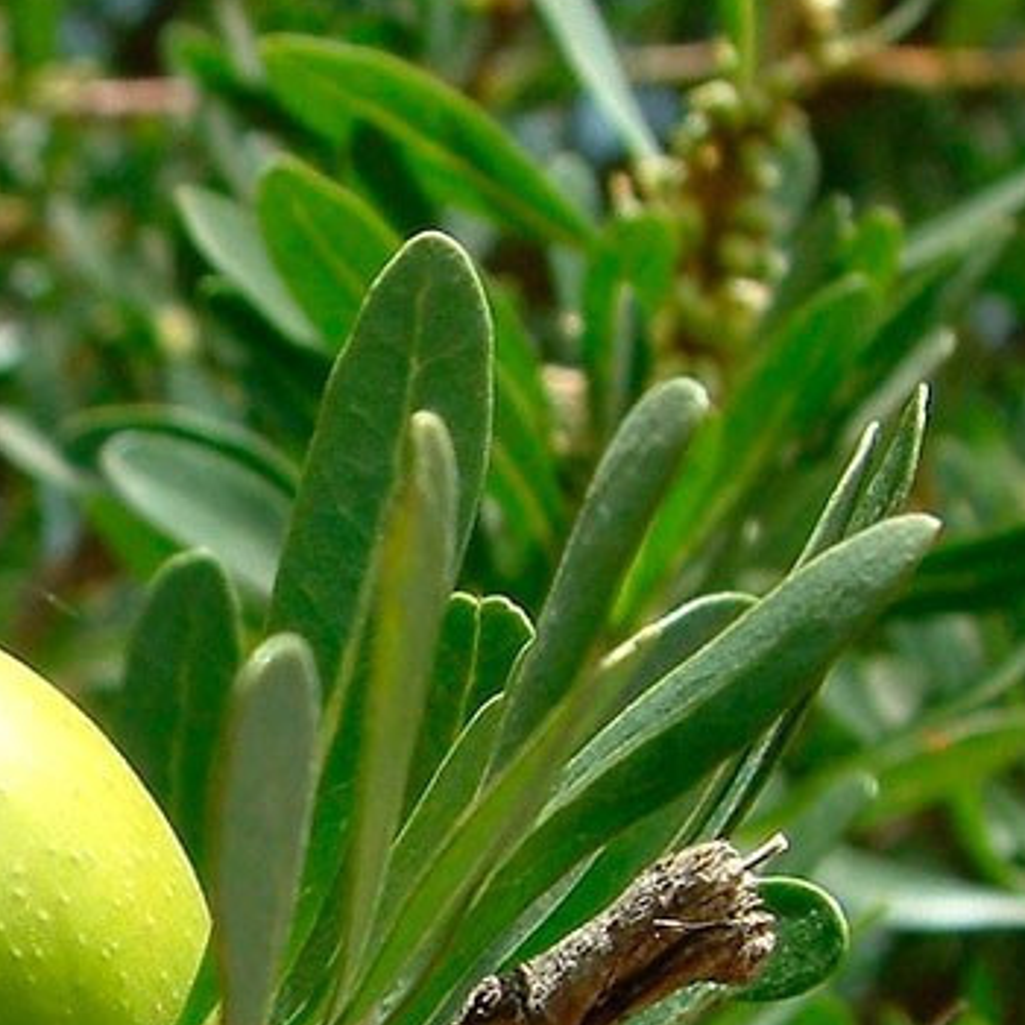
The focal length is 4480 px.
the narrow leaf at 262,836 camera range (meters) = 0.175
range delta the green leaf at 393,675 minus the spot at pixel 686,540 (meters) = -0.118
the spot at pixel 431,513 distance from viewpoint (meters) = 0.176
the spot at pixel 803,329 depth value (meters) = 0.292
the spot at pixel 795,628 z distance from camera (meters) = 0.191
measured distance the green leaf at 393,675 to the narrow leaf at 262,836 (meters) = 0.009
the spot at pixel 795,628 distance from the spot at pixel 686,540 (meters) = 0.106
